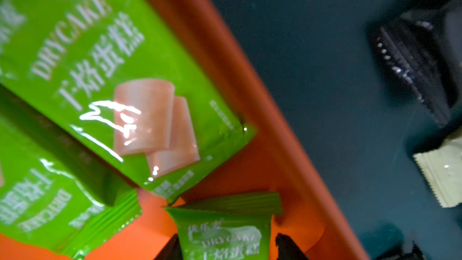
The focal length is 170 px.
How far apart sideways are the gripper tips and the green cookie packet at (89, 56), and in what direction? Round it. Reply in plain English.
Measured sideways from the fingers, the position of the green cookie packet at (89, 56) is 4 centimetres left.
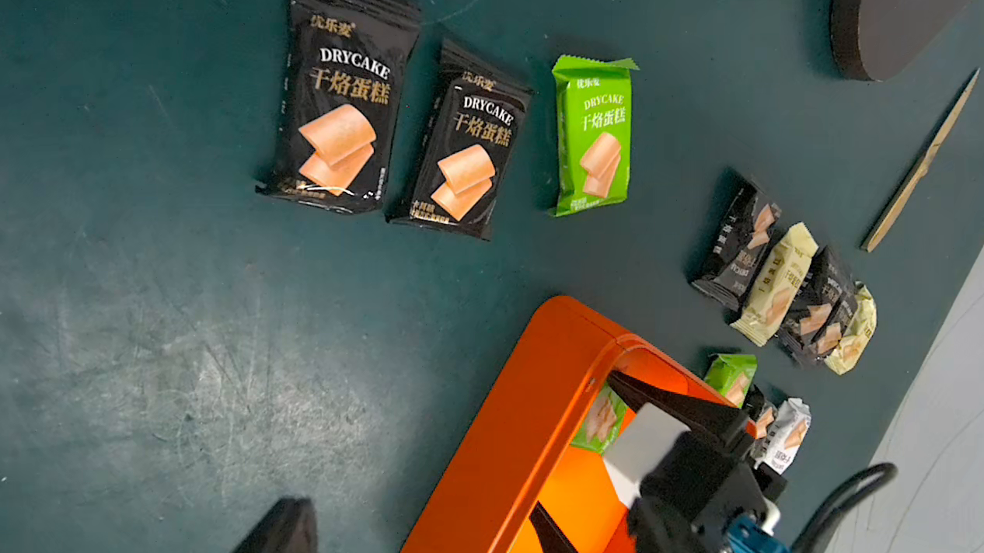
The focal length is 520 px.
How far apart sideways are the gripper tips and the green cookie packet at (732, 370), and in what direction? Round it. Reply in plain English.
Measured sideways from the fingers, the position of the green cookie packet at (732, 370) is 20 centimetres right.
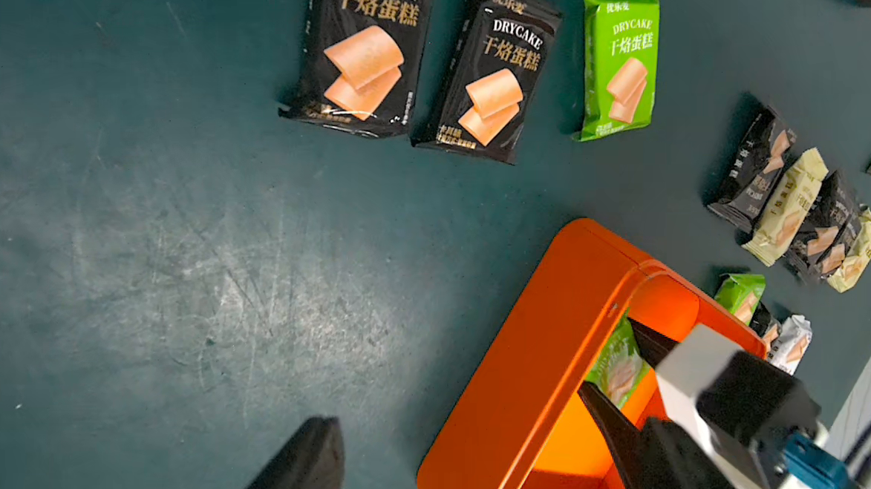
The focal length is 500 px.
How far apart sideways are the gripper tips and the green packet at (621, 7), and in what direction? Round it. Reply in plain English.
Measured sideways from the fingers, the position of the green packet at (621, 7) is 6 centimetres right.
